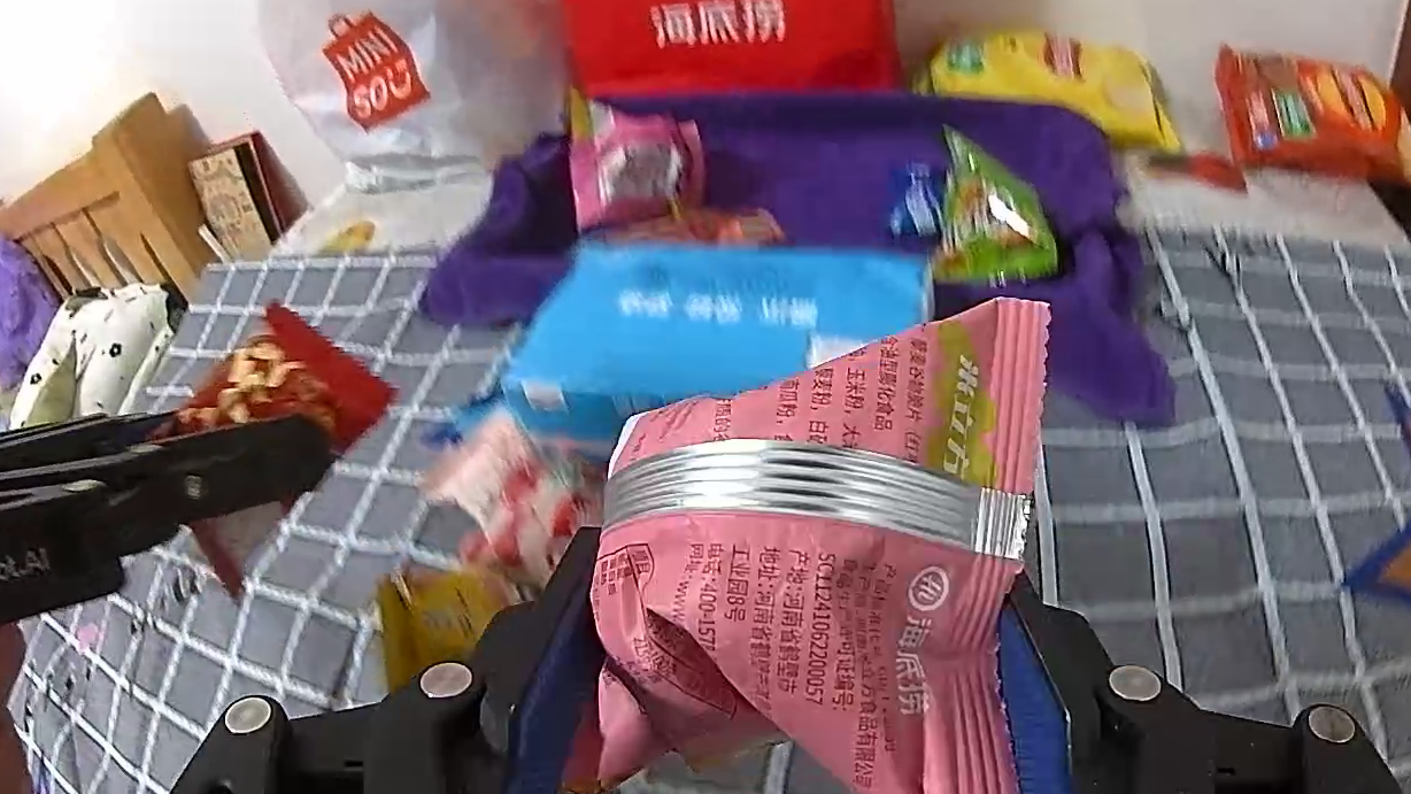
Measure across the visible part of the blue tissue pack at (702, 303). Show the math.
Physical span ≈ 14.2 cm
Endpoints: (501, 385), (838, 249)
Span in pixels = √((838 − 501)² + (385 − 249)²) = 363 px
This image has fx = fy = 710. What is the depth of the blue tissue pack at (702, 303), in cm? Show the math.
Depth = focal length × physical span ÷ span in pixels = 710 × 14.2 ÷ 363 = 27.8 cm
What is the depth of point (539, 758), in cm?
7.1
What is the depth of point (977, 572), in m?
0.09
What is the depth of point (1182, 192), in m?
0.40
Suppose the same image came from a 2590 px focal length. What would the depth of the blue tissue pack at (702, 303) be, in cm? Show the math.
Depth = focal length × physical span ÷ span in pixels = 2590 × 14.2 ÷ 363 = 101.3 cm
